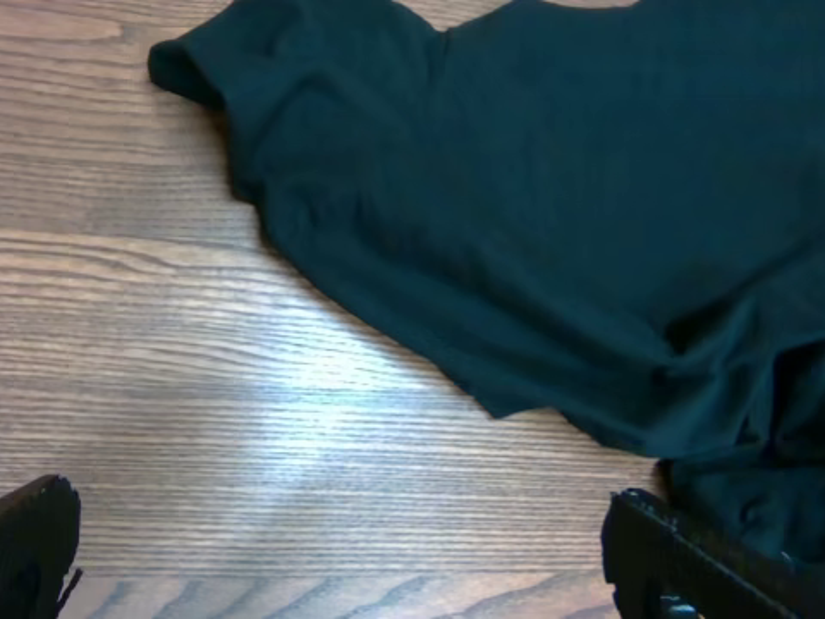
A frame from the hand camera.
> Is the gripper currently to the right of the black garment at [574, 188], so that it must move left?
Nope
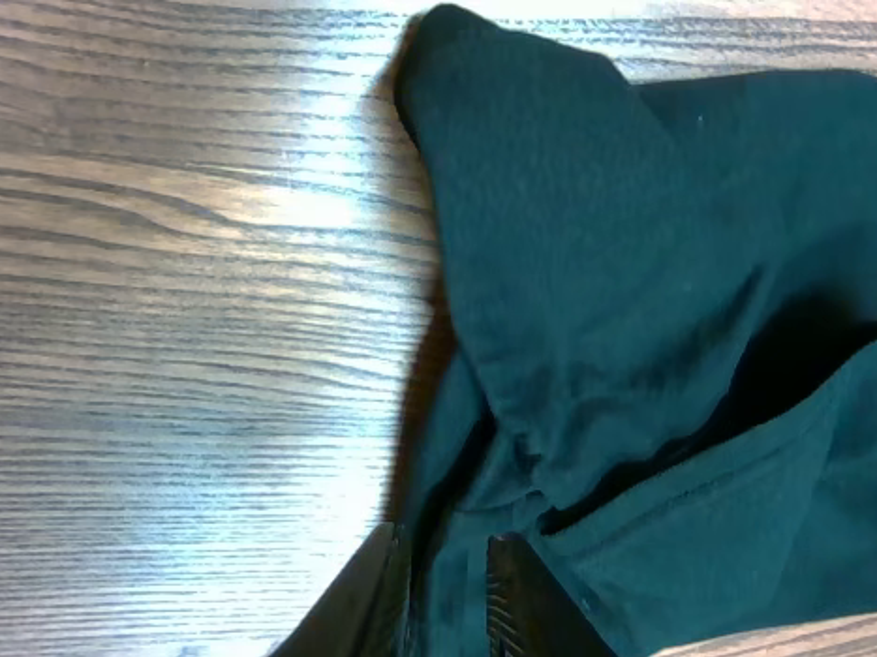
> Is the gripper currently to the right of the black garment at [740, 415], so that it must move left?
Nope
